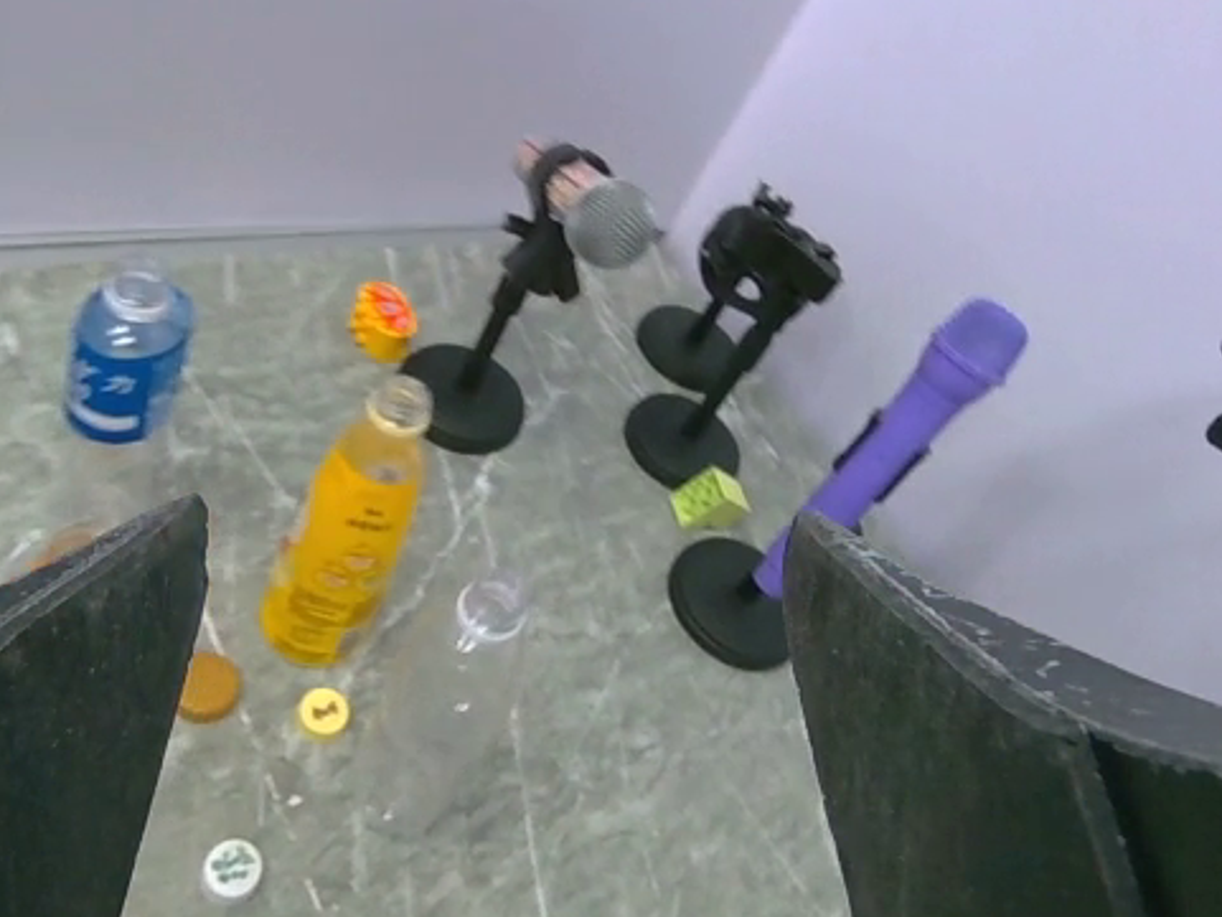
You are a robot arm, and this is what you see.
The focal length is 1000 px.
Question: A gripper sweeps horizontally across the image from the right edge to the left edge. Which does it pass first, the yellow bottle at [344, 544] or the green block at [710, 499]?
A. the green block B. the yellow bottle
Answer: A

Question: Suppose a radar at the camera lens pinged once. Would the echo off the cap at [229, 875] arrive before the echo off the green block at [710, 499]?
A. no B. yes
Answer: B

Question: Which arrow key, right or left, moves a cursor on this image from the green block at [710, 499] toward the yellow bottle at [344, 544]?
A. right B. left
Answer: B

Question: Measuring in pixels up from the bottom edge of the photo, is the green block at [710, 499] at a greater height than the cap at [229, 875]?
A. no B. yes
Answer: B

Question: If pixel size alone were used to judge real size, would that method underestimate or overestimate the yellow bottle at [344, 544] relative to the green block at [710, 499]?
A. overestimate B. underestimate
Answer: A

